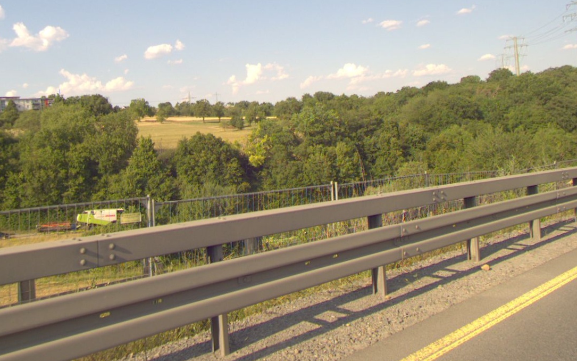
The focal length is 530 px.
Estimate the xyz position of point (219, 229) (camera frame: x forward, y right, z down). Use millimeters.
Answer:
(57930, -7693, 5143)

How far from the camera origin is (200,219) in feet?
186

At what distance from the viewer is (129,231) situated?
183 feet

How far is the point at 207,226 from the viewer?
56498mm

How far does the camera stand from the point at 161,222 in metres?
59.2

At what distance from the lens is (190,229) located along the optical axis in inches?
2256

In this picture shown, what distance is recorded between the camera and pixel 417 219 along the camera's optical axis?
995 centimetres

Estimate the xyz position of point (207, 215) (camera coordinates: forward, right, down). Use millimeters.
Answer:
(56417, -8837, 3679)

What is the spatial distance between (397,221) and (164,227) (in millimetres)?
52326

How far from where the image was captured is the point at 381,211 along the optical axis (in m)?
69.6

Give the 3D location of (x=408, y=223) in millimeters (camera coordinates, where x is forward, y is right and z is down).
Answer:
(10761, 2242, 775)

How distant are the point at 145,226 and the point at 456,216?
48124 mm

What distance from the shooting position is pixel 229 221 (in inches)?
2271

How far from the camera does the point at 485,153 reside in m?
80.5
